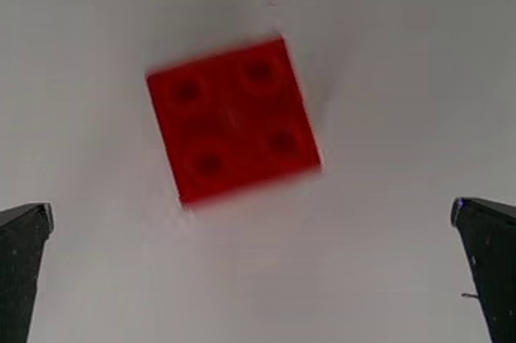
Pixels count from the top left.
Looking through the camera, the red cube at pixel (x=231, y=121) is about 5.0 inches away.
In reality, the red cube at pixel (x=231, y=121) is 1.2 inches wide.
